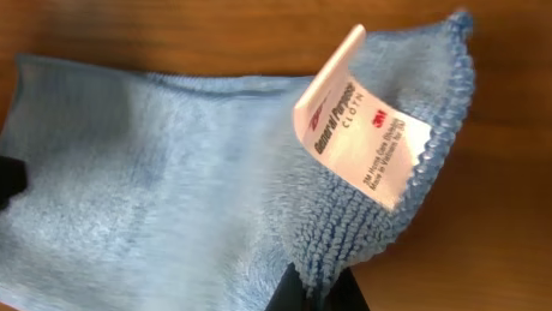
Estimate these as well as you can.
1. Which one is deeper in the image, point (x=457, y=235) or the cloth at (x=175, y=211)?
the cloth at (x=175, y=211)
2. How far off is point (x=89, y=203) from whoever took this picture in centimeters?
approximately 23.2 cm
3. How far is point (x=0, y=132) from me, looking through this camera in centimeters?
approximately 27.8 cm
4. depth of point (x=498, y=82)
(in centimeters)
approximately 17.7 cm
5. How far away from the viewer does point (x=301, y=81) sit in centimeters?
approximately 20.9 cm
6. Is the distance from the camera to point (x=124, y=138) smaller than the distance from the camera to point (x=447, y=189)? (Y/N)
N
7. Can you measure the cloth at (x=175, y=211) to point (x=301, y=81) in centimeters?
approximately 9.6 cm
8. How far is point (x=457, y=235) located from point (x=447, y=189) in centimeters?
approximately 2.2 cm
